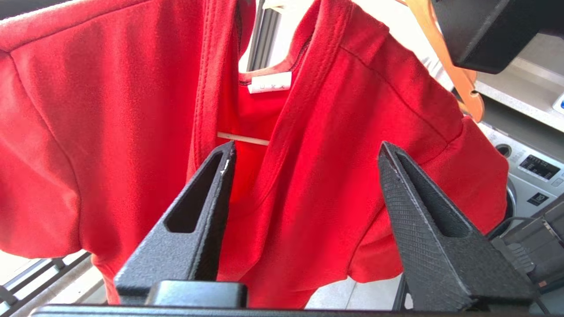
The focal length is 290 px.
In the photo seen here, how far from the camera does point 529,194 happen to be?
1.041 meters

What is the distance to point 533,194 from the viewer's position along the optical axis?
1.036 m

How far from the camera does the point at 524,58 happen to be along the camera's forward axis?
1.096 meters
